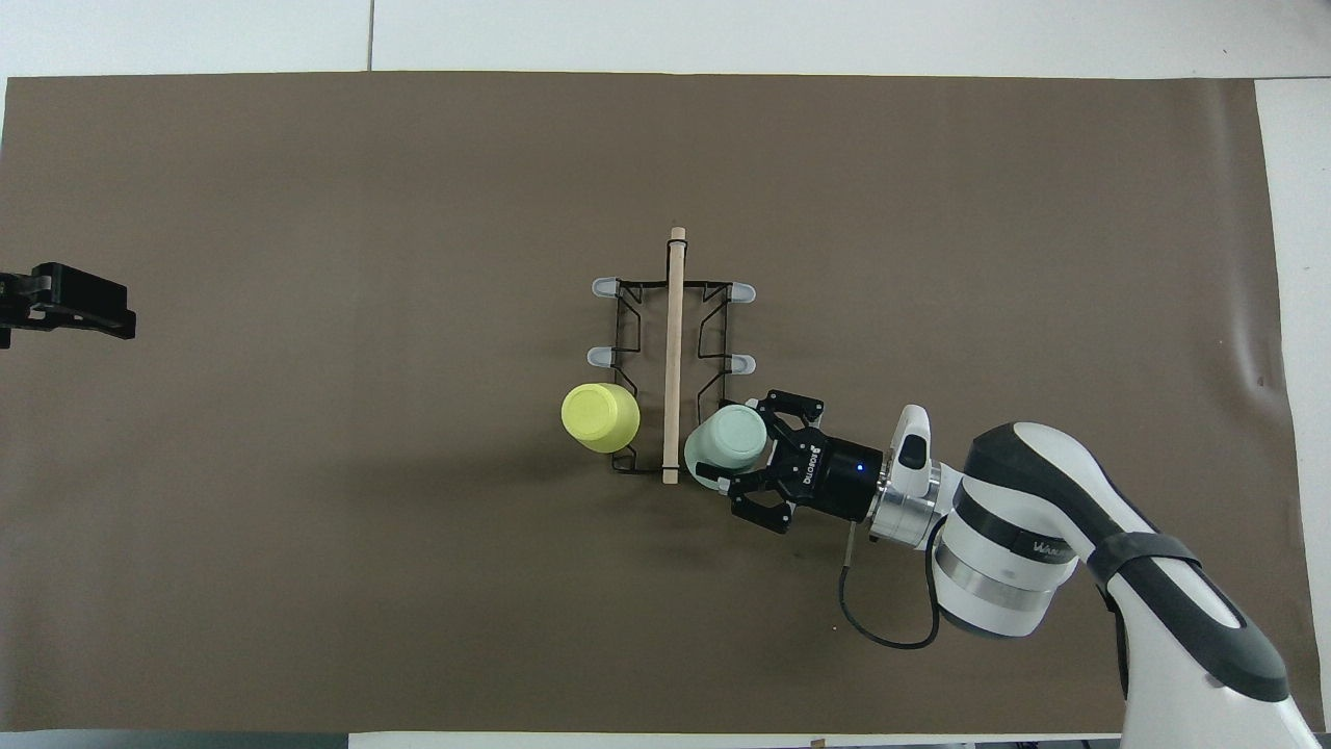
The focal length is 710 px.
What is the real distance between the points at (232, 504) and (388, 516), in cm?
18.6
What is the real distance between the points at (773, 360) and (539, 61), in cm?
47.9
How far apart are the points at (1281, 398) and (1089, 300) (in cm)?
24.9
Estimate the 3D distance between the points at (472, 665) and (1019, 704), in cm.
62.7
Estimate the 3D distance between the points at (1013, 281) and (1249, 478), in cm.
35.7
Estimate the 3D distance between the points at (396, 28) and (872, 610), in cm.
92.6
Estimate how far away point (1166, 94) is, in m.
0.893
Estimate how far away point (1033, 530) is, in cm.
53.2
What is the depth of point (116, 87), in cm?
91.3
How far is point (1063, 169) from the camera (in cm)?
88.5
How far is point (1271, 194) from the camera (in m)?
0.882
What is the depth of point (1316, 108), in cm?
89.4
